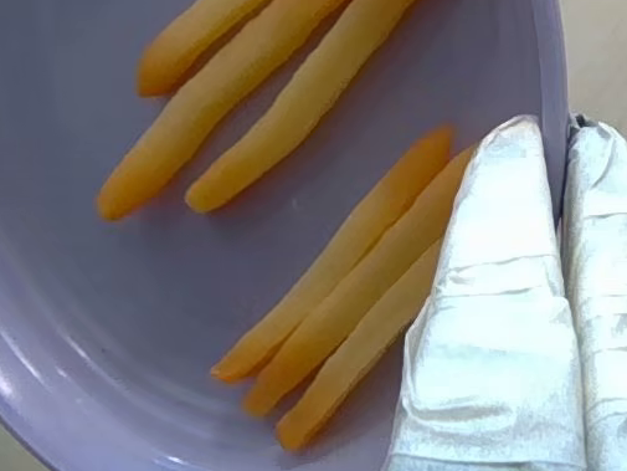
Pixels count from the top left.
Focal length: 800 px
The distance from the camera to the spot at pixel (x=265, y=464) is 18.8 cm.
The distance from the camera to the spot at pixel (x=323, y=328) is 17.2 cm.
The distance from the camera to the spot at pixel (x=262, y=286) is 19.4 cm.
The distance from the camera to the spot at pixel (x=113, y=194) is 20.1 cm.
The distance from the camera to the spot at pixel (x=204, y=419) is 20.0 cm.
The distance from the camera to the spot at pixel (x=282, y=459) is 18.6 cm.
